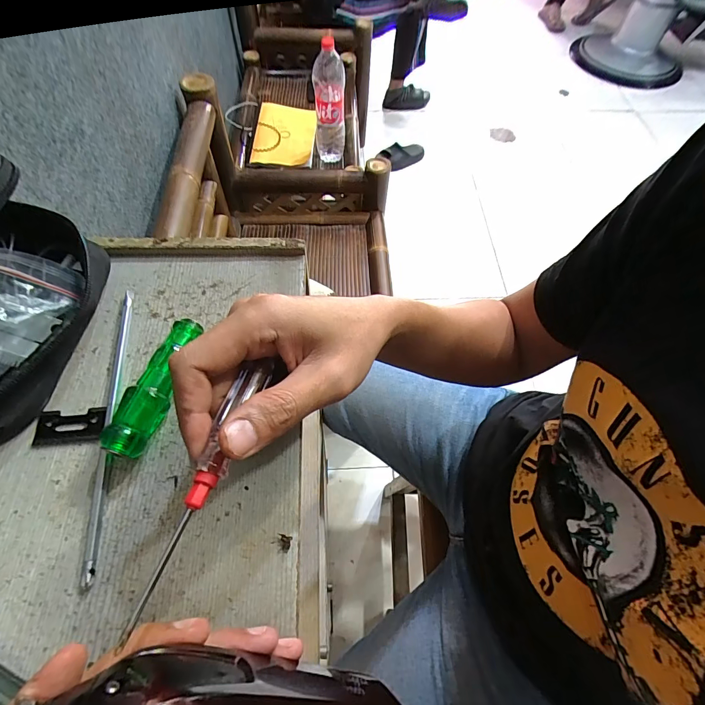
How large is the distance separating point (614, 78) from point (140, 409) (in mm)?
2671

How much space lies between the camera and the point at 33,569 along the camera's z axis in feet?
0.677

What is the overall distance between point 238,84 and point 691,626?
6.361 feet

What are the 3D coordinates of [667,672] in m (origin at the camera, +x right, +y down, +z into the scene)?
(0.178, 0.181, 0.214)

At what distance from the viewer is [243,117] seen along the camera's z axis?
1.274 meters

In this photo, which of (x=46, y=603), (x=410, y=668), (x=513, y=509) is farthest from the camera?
(x=410, y=668)

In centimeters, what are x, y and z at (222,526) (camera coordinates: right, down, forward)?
(-7.6, 10.2, 22.1)

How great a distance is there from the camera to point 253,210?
1.164 m

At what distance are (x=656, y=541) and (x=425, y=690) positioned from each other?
0.355m

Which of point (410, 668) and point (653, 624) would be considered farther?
point (410, 668)

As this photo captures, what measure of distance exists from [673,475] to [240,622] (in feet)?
0.830

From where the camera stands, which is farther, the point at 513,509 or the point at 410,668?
the point at 410,668

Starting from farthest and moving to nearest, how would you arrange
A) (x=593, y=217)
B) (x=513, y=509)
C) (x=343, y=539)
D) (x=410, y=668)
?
(x=593, y=217)
(x=343, y=539)
(x=410, y=668)
(x=513, y=509)

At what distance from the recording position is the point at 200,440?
0.177 m

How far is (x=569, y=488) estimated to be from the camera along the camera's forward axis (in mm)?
347

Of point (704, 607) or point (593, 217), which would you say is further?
point (593, 217)

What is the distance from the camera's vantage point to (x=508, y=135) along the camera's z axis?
1.909 meters

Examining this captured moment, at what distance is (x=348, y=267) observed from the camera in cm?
108.0

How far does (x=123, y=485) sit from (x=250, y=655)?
12.3 cm

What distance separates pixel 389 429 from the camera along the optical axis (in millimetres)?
601

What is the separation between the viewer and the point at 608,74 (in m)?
1.929

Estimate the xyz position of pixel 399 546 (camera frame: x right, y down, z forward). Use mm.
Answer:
(114, 468, 914)

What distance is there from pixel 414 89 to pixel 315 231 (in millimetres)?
1242
